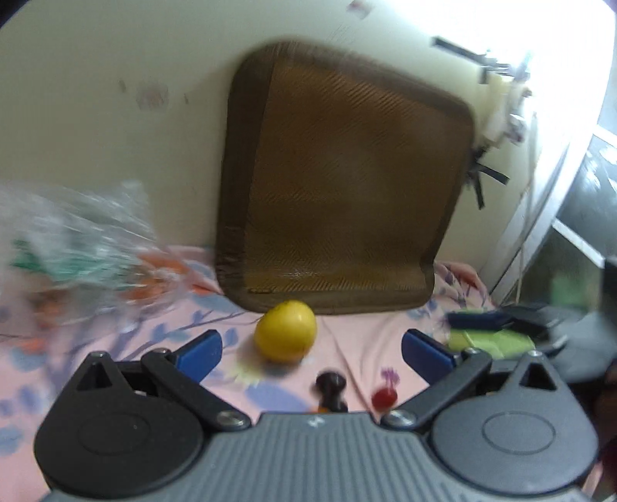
Suppose the yellow fruit near <285, 331> exactly fills one box and the brown cushion near <343, 182> exactly fills another. Which box holds the brown cushion near <343, 182>, the smaller box or the bigger box?
A: the bigger box
B: the smaller box
A
False or true: the yellow fruit near <285, 331> is not larger than the brown cushion near <343, 182> in real life?
A: true
B: false
A
